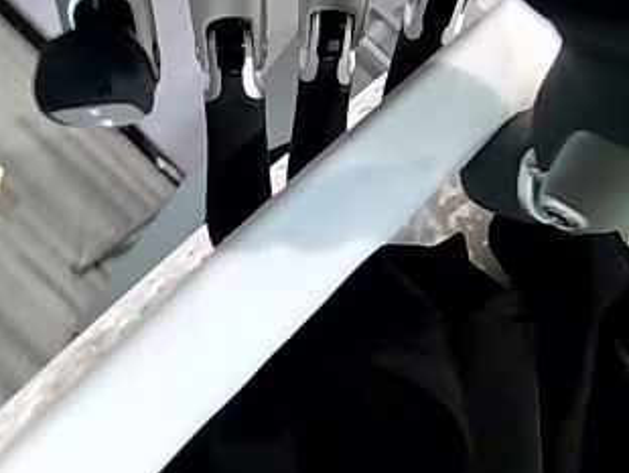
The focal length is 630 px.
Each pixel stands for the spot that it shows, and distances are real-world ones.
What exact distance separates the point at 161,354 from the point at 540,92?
7.1 cm

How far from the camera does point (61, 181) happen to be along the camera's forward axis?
1.30 m

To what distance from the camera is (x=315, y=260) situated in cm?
9.7

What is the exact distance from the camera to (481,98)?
0.11 meters

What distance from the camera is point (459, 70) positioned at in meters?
0.11

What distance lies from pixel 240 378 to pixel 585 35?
2.57 inches

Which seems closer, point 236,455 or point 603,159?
point 603,159

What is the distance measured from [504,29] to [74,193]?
129.4 cm

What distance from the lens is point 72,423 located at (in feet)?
0.30

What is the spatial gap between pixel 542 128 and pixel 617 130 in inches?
0.55

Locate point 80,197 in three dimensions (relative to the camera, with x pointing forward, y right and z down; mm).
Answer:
(1295, -480, -80)

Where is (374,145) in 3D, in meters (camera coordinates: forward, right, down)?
(0.105, 0.010, -0.015)

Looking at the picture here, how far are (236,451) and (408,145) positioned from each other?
6.6 cm

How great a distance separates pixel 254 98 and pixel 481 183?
0.200ft

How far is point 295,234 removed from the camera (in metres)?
0.10

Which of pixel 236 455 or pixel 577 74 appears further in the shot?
pixel 236 455

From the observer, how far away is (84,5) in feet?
0.34

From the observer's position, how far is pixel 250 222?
0.10 metres

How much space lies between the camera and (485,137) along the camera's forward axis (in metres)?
0.11

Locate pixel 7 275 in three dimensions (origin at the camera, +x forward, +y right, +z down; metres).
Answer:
(1.058, -0.509, 0.063)
